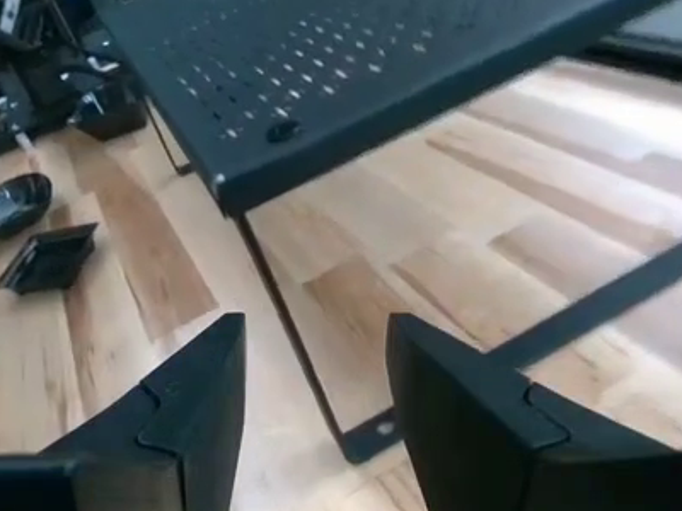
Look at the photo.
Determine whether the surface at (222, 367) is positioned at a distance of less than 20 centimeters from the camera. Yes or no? yes
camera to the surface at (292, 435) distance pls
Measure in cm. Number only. 23.6
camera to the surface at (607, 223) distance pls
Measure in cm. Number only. 29.0
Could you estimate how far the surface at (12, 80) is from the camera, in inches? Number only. 23.7
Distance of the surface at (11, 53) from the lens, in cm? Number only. 57.2
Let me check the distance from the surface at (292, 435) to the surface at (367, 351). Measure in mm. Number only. 52
